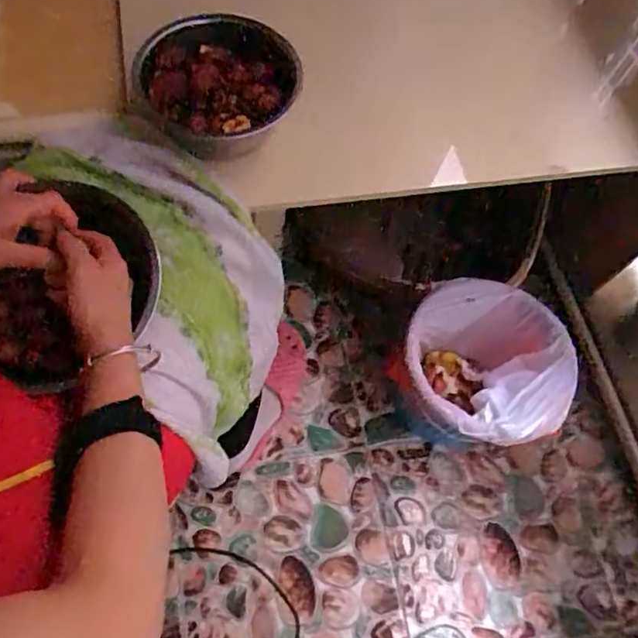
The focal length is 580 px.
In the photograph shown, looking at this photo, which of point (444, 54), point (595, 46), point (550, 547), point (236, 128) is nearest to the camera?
point (236, 128)

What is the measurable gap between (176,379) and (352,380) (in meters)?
0.481

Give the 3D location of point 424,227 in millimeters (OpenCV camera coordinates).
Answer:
(167, -149, 959)

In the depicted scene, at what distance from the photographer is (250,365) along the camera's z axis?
659 millimetres

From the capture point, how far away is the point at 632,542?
0.917 m

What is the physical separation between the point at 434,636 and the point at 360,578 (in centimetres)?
12.1

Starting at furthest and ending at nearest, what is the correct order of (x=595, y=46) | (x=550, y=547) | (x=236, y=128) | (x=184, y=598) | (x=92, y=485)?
(x=595, y=46) → (x=550, y=547) → (x=184, y=598) → (x=236, y=128) → (x=92, y=485)

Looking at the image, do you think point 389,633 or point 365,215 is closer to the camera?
point 389,633

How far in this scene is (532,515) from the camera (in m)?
0.908

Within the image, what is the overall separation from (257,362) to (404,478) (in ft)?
1.160

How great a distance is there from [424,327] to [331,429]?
0.235 m

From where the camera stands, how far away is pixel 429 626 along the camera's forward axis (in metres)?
0.818

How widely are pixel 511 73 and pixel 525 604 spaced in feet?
3.337

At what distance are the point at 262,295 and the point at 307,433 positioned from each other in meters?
0.348

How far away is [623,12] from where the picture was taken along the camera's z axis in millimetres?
1038

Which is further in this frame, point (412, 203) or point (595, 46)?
point (595, 46)

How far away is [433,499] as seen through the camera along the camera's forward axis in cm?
89.3

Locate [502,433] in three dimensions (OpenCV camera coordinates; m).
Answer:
(0.215, 0.137, 0.717)

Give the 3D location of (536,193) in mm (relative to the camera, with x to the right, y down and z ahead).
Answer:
(314, -183, 878)

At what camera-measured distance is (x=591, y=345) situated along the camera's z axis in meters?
0.988

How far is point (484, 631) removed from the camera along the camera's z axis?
825 millimetres

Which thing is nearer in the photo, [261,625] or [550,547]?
[261,625]

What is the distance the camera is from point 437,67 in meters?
1.332
